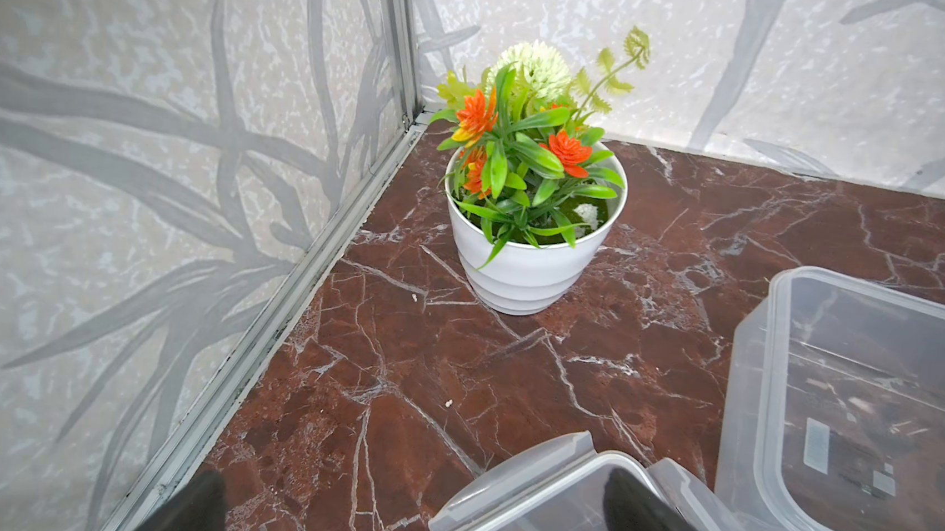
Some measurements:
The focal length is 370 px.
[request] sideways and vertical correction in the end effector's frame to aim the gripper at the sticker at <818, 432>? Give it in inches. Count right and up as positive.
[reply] 11.4, -5.0
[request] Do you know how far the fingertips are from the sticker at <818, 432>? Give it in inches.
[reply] 13.5
